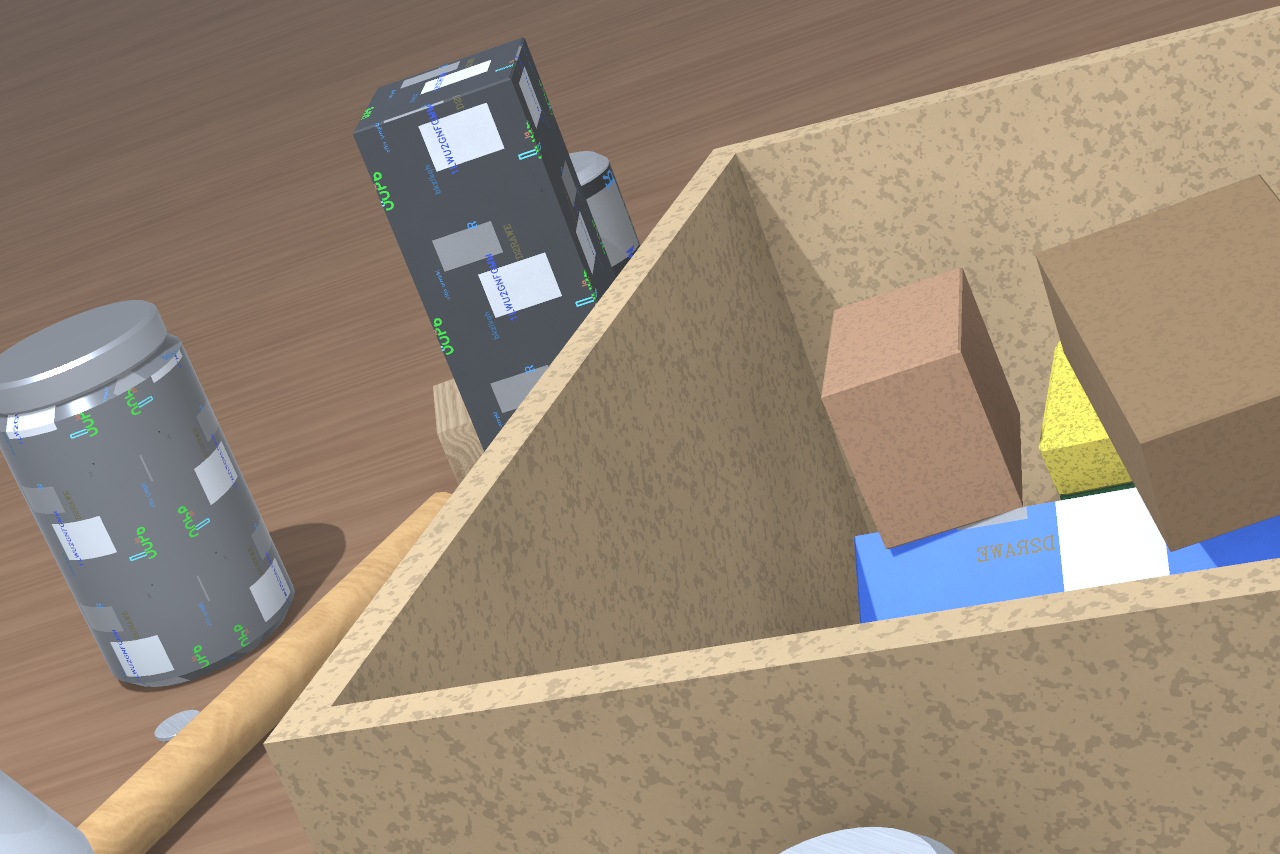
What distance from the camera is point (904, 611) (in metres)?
0.753

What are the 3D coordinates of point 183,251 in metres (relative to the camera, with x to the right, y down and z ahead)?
(-0.348, -0.134, 1.764)

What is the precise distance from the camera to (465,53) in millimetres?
2086

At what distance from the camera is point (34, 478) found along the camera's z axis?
0.977 m

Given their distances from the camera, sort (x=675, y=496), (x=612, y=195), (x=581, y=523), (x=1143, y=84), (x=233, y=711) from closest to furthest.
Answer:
(x=581, y=523), (x=675, y=496), (x=1143, y=84), (x=233, y=711), (x=612, y=195)

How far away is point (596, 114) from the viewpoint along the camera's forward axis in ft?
5.575

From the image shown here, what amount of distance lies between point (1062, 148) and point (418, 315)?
2.187ft

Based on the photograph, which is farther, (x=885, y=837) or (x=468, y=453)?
(x=468, y=453)

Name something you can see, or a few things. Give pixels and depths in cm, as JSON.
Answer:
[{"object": "coin", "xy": [174, 725], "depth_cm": 96.8}]

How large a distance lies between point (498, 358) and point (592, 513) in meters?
0.272

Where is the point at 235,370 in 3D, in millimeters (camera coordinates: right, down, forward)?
(-249, -35, 1423)

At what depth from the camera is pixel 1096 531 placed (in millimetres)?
732

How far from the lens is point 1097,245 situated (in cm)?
73.1

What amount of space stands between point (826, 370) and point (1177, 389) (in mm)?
135

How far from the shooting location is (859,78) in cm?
153.3

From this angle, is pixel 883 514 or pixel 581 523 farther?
pixel 883 514

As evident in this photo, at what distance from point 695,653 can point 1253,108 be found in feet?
1.209

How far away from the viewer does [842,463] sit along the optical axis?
2.840 ft
